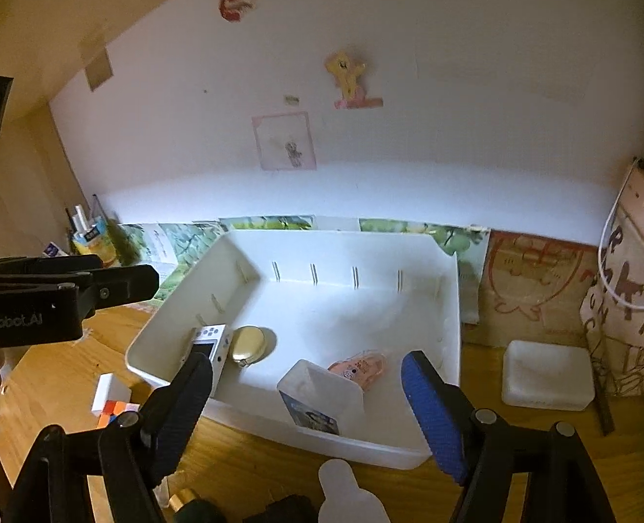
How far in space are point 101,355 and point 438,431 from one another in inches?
19.84

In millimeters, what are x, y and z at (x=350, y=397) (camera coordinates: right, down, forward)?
(21, 94, 194)

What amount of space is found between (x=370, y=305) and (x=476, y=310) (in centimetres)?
13.7

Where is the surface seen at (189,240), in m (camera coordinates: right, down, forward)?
(-0.232, -0.038, 0.494)

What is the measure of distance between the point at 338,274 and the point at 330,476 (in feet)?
0.842

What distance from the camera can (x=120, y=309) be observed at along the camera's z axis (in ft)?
1.531

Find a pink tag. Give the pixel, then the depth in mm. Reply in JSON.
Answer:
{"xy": [360, 365], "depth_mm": 292}

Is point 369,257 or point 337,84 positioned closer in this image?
point 337,84

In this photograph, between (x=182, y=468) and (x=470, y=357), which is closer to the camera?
(x=182, y=468)

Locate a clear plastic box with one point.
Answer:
[320, 394]

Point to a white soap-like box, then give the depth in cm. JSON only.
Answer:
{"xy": [547, 375], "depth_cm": 22.1}

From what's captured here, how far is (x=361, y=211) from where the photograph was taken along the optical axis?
352 millimetres

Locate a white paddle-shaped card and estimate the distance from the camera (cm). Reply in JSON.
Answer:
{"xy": [347, 505], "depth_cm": 18.0}

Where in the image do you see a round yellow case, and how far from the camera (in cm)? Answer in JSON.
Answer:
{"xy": [249, 346], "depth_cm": 33.7}

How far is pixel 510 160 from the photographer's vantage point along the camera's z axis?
251 millimetres

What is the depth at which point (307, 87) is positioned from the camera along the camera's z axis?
0.281 metres

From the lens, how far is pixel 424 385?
93mm

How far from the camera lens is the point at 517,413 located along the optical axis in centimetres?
22.6

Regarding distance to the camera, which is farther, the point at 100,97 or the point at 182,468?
the point at 100,97

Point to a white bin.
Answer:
(450, 301)

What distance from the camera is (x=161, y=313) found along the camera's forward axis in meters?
0.308

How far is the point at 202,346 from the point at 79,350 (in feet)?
0.985

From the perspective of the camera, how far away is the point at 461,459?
6.2cm
